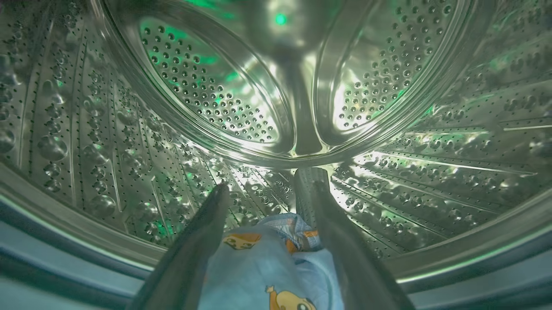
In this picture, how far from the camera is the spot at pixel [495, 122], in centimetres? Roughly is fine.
In camera coordinates, the spot at pixel [495, 122] has a depth of 22 centimetres.
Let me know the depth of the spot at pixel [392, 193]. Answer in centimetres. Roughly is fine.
Along the camera's viewing axis, the spot at pixel [392, 193] is 30 centimetres out.
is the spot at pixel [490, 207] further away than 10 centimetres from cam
Yes
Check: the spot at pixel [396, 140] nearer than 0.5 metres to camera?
Yes
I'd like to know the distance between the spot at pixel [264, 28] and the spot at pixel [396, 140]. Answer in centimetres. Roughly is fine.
The estimated distance from the spot at pixel [396, 140] to the spot at pixel [264, 28] is 26 centimetres.
